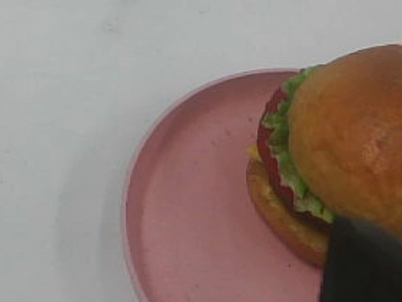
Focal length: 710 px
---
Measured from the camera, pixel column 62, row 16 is 49.9 cm away.
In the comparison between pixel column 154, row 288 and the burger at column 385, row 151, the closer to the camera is the burger at column 385, row 151.
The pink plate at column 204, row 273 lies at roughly 38.8 cm from the camera.
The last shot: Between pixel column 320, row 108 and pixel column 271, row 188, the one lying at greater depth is pixel column 271, row 188.
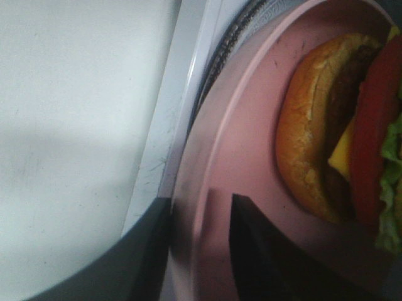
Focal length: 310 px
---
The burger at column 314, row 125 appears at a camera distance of 16.8 cm.
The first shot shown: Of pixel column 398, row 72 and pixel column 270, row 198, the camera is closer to pixel column 398, row 72.
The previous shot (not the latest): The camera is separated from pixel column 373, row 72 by 32.9 cm.
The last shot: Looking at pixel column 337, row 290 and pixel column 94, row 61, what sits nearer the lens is pixel column 337, row 290.
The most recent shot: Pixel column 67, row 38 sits 16.8 cm from the camera.
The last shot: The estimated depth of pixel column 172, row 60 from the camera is 17.6 cm.
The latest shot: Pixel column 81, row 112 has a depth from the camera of 17.9 cm.
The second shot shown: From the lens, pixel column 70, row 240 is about 18.8 cm away.
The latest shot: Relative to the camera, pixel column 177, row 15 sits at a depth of 20.0 cm.
